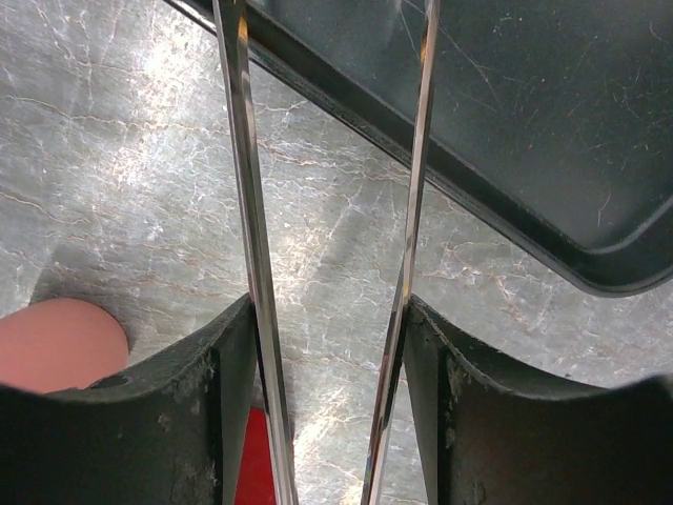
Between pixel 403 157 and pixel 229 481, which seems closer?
pixel 229 481

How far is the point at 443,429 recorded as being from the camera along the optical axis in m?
0.093

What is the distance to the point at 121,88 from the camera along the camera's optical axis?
0.179m

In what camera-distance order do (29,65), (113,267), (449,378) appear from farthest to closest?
(113,267)
(29,65)
(449,378)

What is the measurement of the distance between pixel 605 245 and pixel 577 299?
3.6 cm

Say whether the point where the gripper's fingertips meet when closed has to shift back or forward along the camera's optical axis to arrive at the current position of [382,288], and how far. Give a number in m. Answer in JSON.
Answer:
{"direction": "forward", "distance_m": 0.083}

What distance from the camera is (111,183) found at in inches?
7.79

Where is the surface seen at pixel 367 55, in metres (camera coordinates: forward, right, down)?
(0.177, 0.014, -0.086)

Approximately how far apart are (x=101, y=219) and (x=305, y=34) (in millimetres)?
133

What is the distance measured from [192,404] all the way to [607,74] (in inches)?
8.47

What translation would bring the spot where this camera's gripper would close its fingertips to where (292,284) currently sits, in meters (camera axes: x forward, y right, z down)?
(0.079, -0.021, -0.001)

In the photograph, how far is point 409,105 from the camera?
0.616 feet

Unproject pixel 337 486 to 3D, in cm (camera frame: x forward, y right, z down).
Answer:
(31.1, 0.2, 17.6)

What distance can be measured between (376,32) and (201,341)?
145 millimetres

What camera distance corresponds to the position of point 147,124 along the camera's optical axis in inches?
7.34

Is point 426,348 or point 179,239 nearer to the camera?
point 426,348

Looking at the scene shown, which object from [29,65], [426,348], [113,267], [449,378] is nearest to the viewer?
[449,378]

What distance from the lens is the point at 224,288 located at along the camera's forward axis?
0.227 m

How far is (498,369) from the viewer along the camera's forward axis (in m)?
0.081

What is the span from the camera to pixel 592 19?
0.574 feet

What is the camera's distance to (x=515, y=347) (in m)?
0.257

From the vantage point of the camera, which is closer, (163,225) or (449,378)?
(449,378)

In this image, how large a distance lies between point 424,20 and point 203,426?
6.79 inches

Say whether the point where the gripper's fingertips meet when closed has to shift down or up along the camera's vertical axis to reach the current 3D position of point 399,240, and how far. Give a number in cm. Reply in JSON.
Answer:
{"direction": "up", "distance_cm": 2.5}

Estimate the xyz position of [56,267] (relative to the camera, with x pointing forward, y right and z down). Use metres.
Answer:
(0.217, -0.148, 0.007)

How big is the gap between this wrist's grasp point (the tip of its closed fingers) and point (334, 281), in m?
0.079

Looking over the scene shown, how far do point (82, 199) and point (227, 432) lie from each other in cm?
15.6
